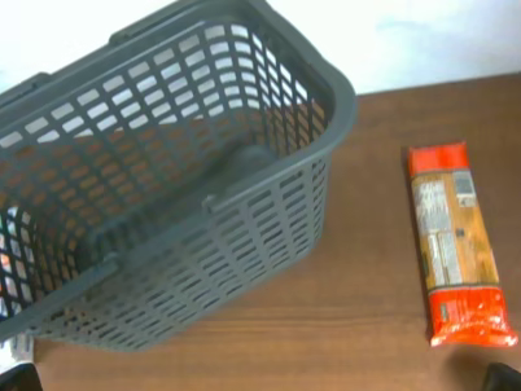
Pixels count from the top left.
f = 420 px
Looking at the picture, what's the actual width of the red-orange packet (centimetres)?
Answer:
8.9cm
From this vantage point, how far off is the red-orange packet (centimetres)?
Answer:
51.7cm
